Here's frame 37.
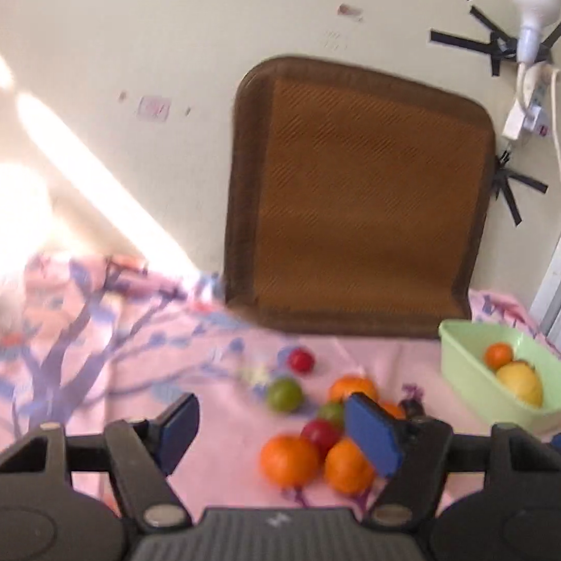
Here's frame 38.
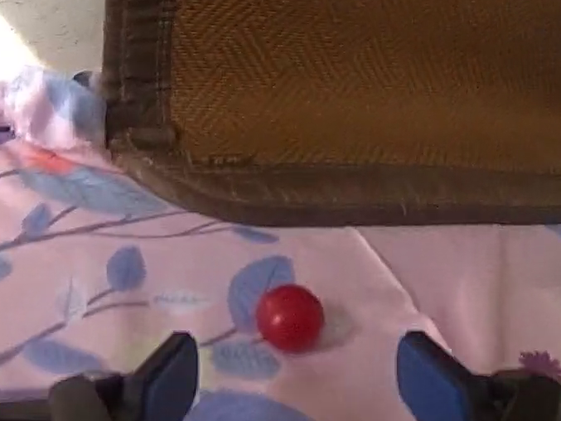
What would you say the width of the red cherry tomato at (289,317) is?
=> 2.6 cm
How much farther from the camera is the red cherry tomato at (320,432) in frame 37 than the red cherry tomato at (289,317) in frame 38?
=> 4.1 cm
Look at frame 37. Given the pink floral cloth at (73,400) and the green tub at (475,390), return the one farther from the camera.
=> the green tub
